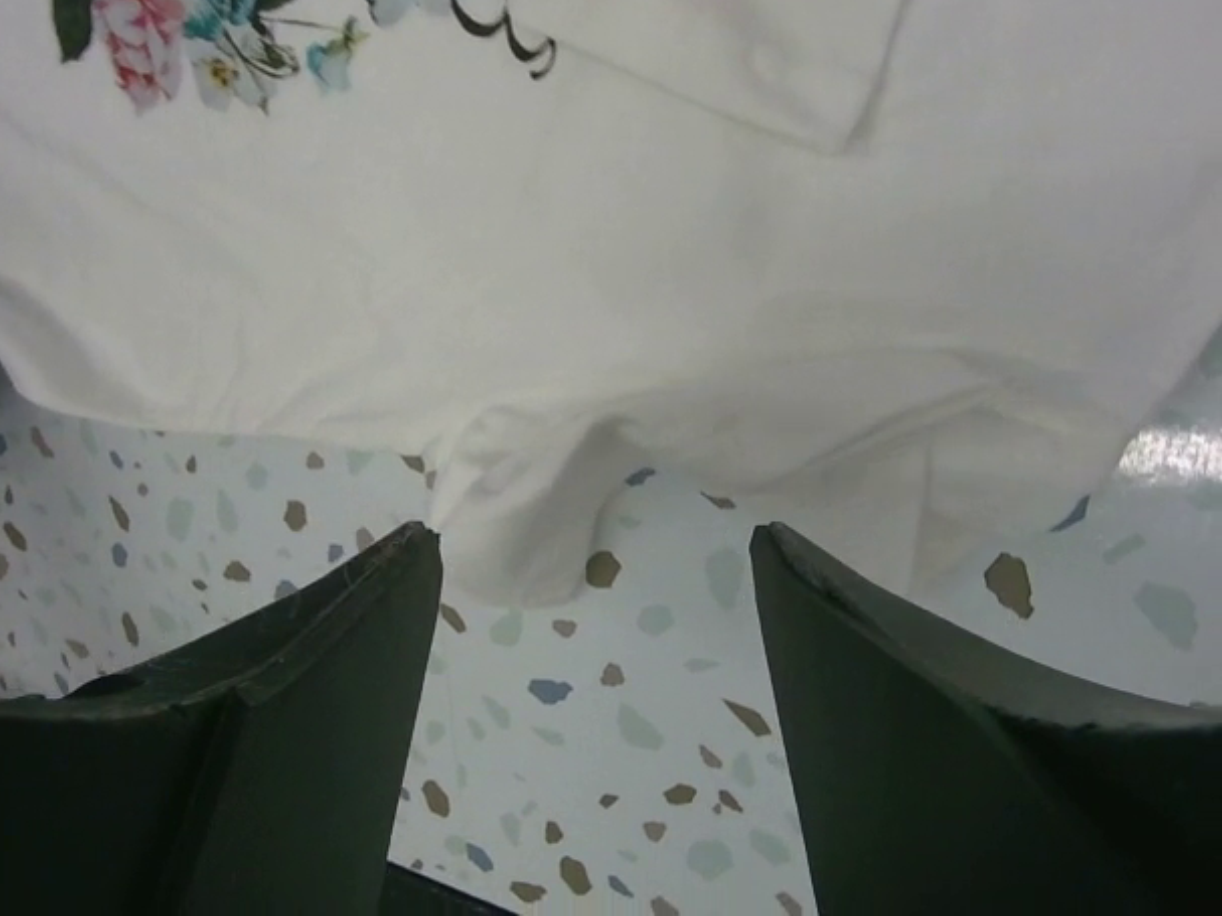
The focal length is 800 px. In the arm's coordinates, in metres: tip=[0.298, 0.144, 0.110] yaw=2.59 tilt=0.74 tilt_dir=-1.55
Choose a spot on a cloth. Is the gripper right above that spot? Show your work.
Cloth: pixel (846, 236)
Spot straight below the gripper: (743, 427)
Gap right in the picture: about 0.026 m
Gap up in the picture: about 0.056 m
Picture right, in the arm's axes = (cos(yaw), sin(yaw)) = (cos(2.59), sin(2.59)) = (-0.852, 0.524)
Picture up, in the arm's axes = (-sin(yaw), cos(yaw)) = (-0.524, -0.852)
Move = gap right * picture right + gap up * picture up = 0.026 * (-0.852, 0.524) + 0.056 * (-0.524, -0.852) = (-0.051, -0.034) m
New position = tip + move = (0.298, 0.144) + (-0.051, -0.034) = (0.247, 0.110) m
Distance to move = sqrt((-0.051)^2 + (-0.034)^2) = 0.061 m
Lined up (within 0.02 m)? 0.061 >= 0.02, so no
